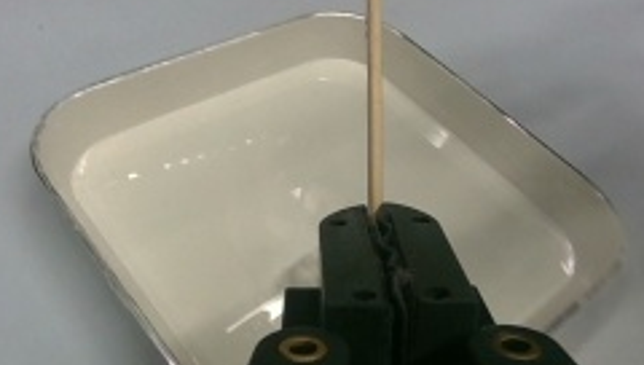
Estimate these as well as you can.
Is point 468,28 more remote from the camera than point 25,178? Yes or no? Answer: Yes.
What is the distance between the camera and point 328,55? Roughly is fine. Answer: 25 cm.
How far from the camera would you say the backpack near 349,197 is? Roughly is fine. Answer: I can't tell, because I don't see any backpack.
